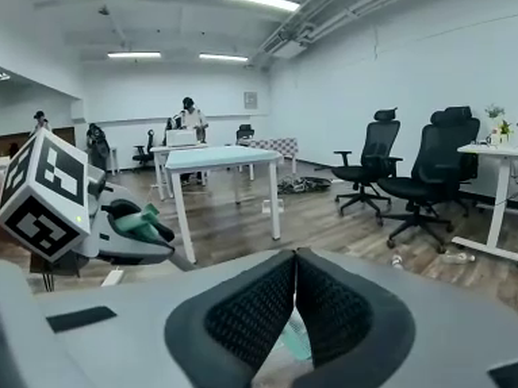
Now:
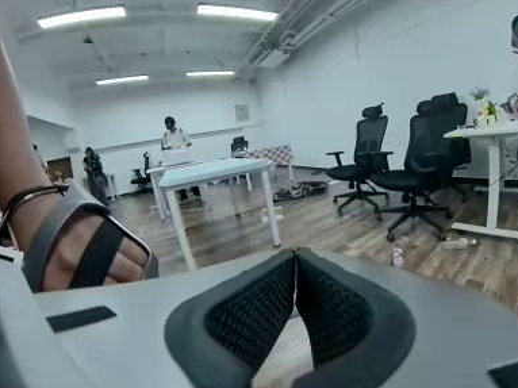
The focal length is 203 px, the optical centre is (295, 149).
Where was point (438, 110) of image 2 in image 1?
[452, 122]
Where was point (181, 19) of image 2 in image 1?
[201, 0]
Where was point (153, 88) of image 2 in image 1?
[164, 66]
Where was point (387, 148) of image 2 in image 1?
[396, 153]
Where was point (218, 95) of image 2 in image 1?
[228, 80]
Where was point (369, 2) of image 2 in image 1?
[394, 4]
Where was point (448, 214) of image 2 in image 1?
[449, 227]
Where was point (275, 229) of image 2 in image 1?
[276, 222]
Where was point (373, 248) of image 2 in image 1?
[373, 252]
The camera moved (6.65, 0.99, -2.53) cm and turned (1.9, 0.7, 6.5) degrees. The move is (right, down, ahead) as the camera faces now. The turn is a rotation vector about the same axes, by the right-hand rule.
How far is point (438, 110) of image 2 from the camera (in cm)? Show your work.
In image 1: (452, 122)
Lens distortion: too large to triangulate
Estimated depth ≈ 168.4 cm
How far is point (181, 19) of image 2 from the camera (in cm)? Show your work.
In image 1: (201, 0)
Lens distortion: too large to triangulate
Estimated depth ≈ 318.4 cm
